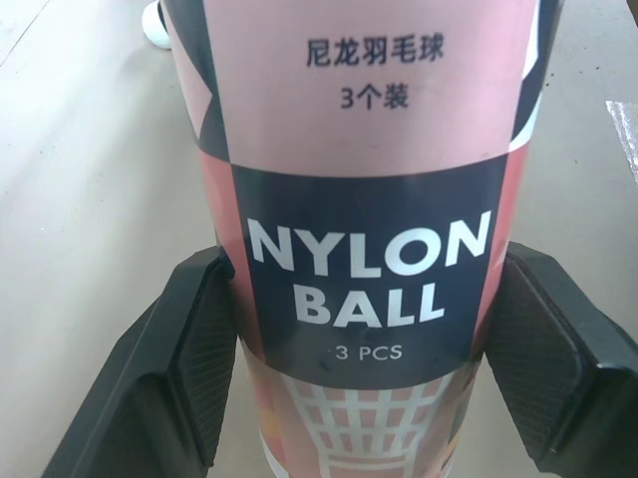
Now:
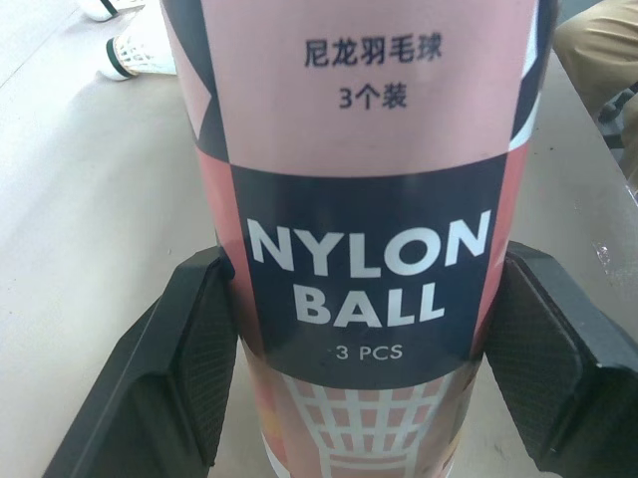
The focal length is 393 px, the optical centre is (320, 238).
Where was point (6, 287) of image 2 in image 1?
[50, 221]
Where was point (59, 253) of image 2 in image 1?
[95, 190]
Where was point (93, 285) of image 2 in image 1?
[128, 223]
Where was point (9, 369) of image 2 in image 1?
[59, 299]
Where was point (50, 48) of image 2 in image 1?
out of view
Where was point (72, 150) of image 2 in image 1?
[101, 81]
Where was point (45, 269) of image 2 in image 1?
[83, 205]
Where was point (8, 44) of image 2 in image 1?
out of view
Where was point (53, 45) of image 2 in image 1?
out of view
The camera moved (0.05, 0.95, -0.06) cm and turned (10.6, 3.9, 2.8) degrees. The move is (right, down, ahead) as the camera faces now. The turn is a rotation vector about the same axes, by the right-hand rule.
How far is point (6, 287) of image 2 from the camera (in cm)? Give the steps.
Same point in image 1: (50, 221)
Lens distortion: small
Corrected for the turn = (50, 221) rotated by (-10.6, -3.9, -2.8) degrees = (6, 310)
Disparity in y = 310 − 287 = 23 px
Pixels from centre = 310 − 238 = 72 px
Depth = (focal length × move down − pixels from centre × move ahead) ÷ disparity = (393 × 0.95 − 72 × (-0.06)) ÷ 23 = (373.35 − (-4.32)) ÷ 23 = 377.67 ÷ 23 = 16.4 cm
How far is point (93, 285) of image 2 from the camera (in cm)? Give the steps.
Same point in image 1: (128, 223)
Lens distortion: small
Corrected for the turn = (128, 223) rotated by (-10.6, -3.9, -2.8) degrees = (92, 308)
Disparity in y = 308 − 285 = 23 px
Pixels from centre = 308 − 238 = 70 px
Depth = (focal length × move down − pixels from centre × move ahead) ÷ disparity = (393 × 0.95 − 70 × (-0.06)) ÷ 23 = (373.35 − (-4.2)) ÷ 23 = 377.55 ÷ 23 = 16.4 cm
